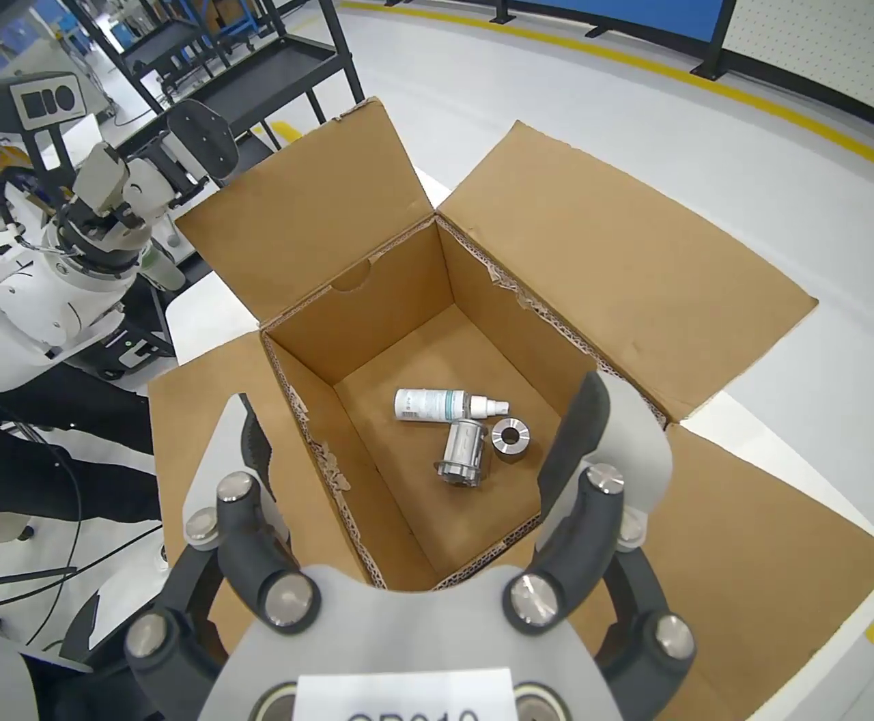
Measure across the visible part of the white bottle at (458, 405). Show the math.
Physical span ~ 13.5 cm
Endpoints: (394, 404), (508, 407)
Apparent span = sqrt((508 - 394)**2 + (407 - 404)**2) = 114 px
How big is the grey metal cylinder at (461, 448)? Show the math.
Physical span ~ 6.9 cm
Endpoints: (457, 484), (465, 418)
Apparent span = sqrt((465 - 457)**2 + (484 - 418)**2) = 66 px
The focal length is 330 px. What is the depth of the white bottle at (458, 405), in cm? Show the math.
Depth = focal length * physical span / apparent span = 330 * 13.5 / 114 = 39.1 cm
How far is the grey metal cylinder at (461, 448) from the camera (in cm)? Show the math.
Depth = focal length * physical span / apparent span = 330 * 6.9 / 66 = 34.5 cm
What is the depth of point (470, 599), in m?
0.061
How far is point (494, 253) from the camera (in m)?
0.314
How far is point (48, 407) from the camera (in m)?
0.698
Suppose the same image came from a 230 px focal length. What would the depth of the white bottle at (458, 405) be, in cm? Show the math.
Depth = focal length * physical span / apparent span = 230 * 13.5 / 114 = 27.2 cm
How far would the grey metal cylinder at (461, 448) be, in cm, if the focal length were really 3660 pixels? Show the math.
Depth = focal length * physical span / apparent span = 3660 * 6.9 / 66 = 382.6 cm
